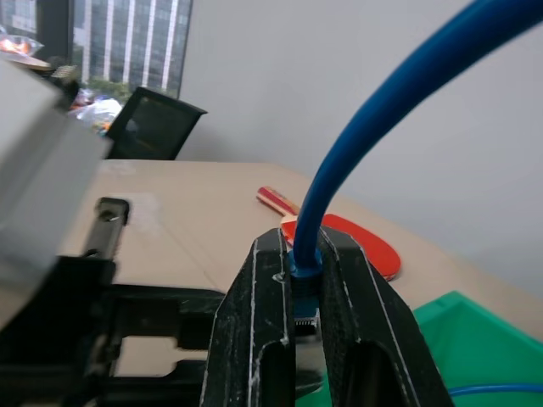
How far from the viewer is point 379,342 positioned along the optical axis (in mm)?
58

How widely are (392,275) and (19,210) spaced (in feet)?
1.392

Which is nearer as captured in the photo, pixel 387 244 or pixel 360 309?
pixel 360 309

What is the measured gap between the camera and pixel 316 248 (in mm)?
82

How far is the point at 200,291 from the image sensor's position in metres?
0.126

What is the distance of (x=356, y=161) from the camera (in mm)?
60

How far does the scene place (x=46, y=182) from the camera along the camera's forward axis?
0.081 m

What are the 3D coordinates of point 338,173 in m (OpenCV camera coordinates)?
(0.013, -0.006, 0.062)

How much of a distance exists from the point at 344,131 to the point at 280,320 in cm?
3.6

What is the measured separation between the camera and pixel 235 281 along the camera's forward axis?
2.89 inches

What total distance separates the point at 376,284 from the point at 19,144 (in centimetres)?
8.1

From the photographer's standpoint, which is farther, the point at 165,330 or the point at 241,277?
the point at 165,330

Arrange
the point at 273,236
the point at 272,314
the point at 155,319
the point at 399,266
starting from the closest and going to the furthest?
1. the point at 272,314
2. the point at 273,236
3. the point at 155,319
4. the point at 399,266

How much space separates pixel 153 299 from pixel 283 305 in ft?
0.240

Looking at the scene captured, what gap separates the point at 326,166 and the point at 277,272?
0.081ft

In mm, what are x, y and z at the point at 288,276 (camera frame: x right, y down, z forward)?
(4, 16, 71)

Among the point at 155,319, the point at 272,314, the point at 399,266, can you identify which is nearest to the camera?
the point at 272,314

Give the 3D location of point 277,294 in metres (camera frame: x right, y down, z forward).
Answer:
(0.002, 0.018, 0.065)

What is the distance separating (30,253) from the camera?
7.7cm

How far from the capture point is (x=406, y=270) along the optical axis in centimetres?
45.9

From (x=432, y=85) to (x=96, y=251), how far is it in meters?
0.128

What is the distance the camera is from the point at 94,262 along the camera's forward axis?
113 mm

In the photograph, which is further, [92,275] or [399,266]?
[399,266]
